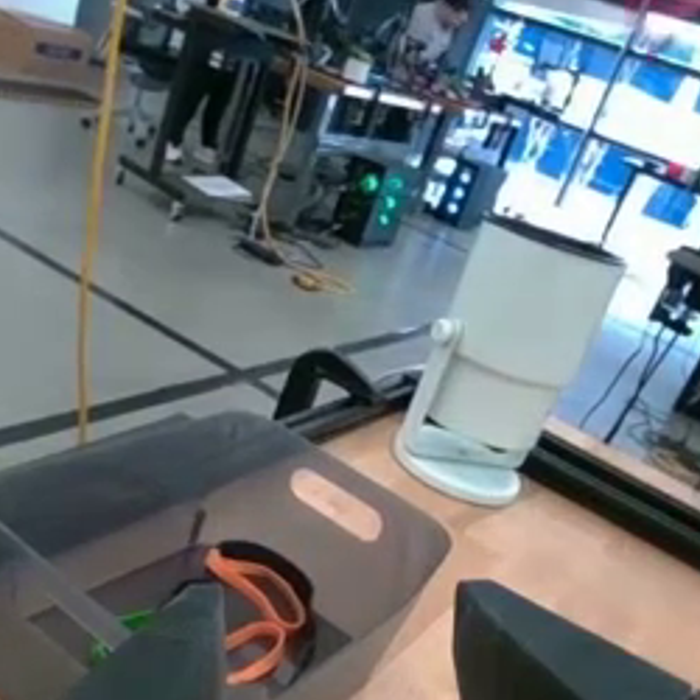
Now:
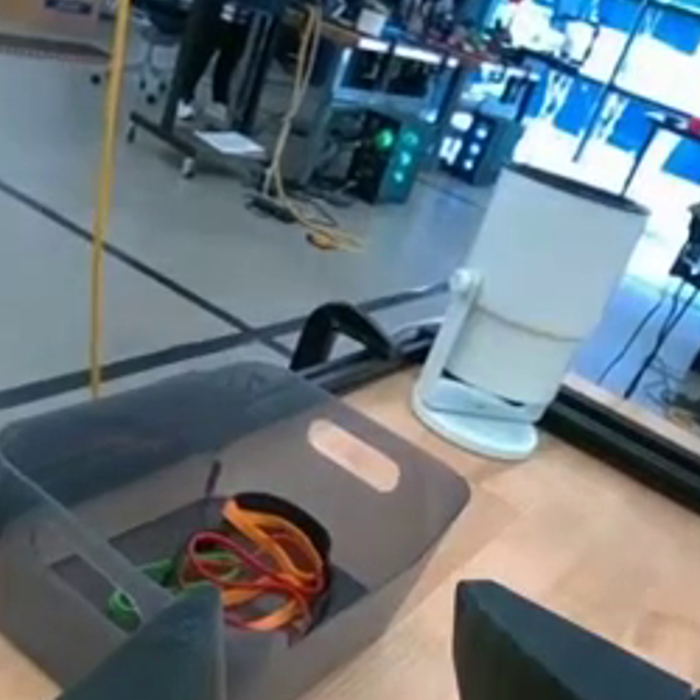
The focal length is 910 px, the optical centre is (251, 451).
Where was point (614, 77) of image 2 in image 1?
[594, 123]
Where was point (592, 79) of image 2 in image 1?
[572, 126]
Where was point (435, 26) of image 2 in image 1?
[420, 74]
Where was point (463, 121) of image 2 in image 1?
[447, 166]
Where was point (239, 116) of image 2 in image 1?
[227, 160]
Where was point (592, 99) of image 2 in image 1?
[572, 144]
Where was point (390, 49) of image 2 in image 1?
[375, 95]
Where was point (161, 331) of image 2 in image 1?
[148, 372]
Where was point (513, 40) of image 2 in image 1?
[496, 88]
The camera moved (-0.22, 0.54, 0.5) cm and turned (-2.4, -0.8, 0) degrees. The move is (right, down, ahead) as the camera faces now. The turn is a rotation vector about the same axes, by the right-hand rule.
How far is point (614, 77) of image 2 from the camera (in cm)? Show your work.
Same point in image 1: (594, 123)
Lens distortion: small
With the camera's turn undone = (594, 123) rotated by (2.4, 0.8, 0) degrees = (614, 77)
Parallax in x = 614 - 614 = 0 px, too small to triangulate
Depth by eye ≈ 462.4 cm
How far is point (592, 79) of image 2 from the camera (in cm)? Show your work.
Same point in image 1: (572, 126)
Lens distortion: small
With the camera's turn undone = (572, 126) rotated by (2.4, 0.8, 0) degrees = (592, 81)
Parallax in y = 81 - 79 = 2 px, too small to triangulate
Depth by eye ≈ 474.8 cm
